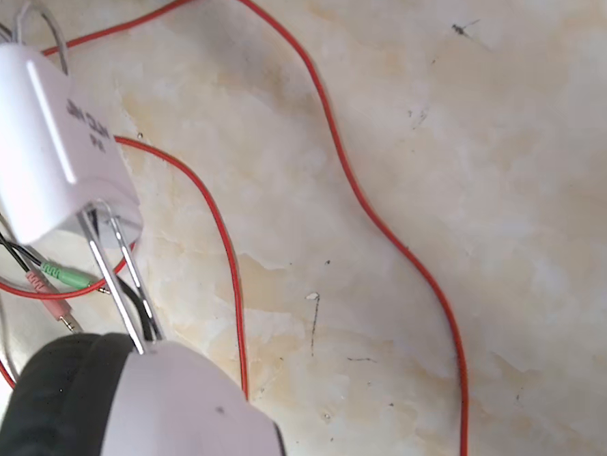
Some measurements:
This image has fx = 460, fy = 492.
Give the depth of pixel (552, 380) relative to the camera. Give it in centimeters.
~29.7 cm
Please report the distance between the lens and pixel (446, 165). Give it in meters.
~0.314 m
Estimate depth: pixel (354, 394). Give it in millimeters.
~276 mm
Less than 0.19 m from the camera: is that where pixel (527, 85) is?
nope
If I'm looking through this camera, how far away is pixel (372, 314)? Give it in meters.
~0.288 m
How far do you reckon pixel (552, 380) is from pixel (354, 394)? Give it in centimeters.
~10.8 cm
